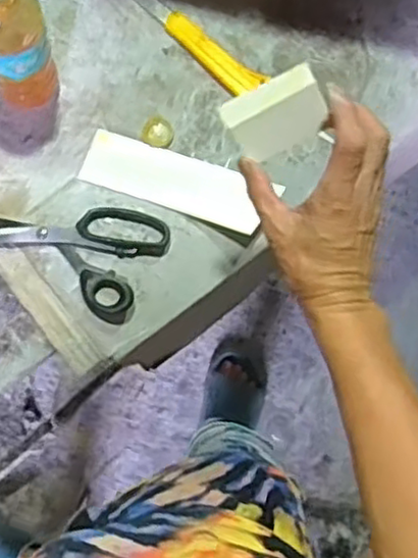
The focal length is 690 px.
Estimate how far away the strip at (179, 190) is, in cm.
70.7
